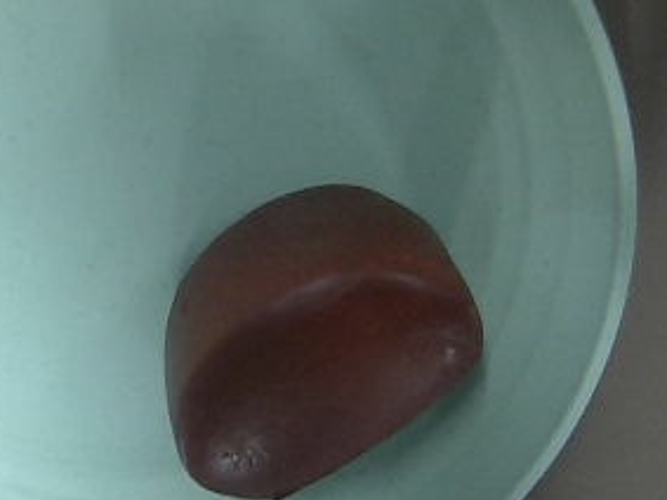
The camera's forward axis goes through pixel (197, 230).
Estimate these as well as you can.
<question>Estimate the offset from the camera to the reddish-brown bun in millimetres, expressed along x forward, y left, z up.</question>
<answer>[193, -22, -20]</answer>
